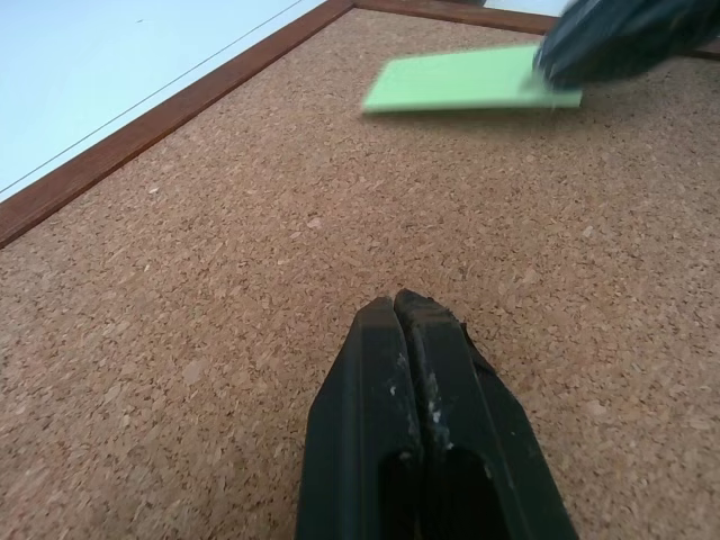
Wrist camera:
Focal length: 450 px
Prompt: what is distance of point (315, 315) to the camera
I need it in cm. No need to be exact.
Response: About 11 centimeters from the camera.

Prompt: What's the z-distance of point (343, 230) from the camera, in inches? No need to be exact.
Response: Somewhere near 5 inches.

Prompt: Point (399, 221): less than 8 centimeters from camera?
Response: Nope

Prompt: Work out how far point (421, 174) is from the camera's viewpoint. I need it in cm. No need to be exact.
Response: Estimated at 15 centimeters.

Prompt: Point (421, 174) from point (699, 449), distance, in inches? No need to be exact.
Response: I get 4 inches.

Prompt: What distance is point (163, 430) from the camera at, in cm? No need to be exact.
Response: I'd say 10 centimeters.

